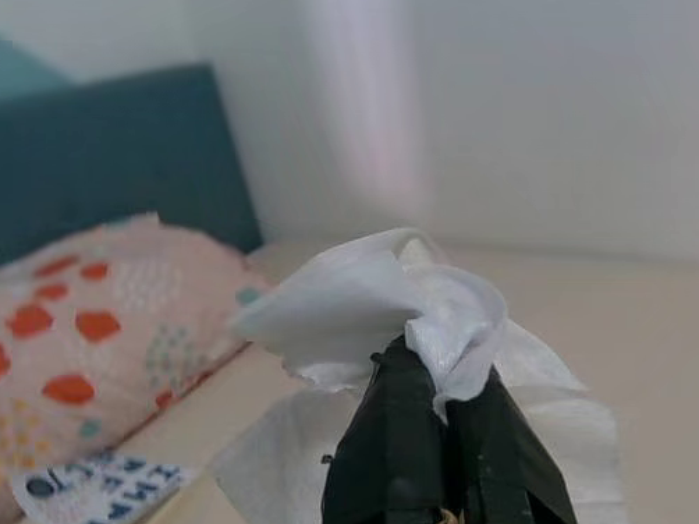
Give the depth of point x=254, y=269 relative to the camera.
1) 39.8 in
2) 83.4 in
1) 39.8 in
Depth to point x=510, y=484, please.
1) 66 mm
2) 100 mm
1) 66 mm
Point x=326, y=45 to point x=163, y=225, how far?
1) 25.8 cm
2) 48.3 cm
2) 48.3 cm
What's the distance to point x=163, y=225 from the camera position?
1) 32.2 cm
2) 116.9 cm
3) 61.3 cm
2) 116.9 cm
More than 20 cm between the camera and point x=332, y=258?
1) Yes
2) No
2) No
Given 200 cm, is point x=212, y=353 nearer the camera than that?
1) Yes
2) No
1) Yes
